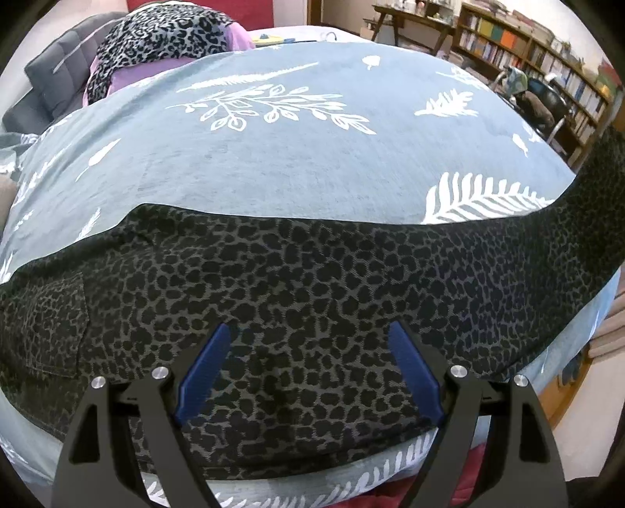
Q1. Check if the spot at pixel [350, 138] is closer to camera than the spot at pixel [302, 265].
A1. no

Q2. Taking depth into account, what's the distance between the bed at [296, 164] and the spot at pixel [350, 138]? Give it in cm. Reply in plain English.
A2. Straight-line distance, the bed at [296, 164] to the spot at pixel [350, 138]: 8.8 cm.

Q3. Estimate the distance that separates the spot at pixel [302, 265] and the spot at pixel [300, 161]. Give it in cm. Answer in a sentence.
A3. Measured point to point, the spot at pixel [302, 265] and the spot at pixel [300, 161] are 14.0 cm apart.

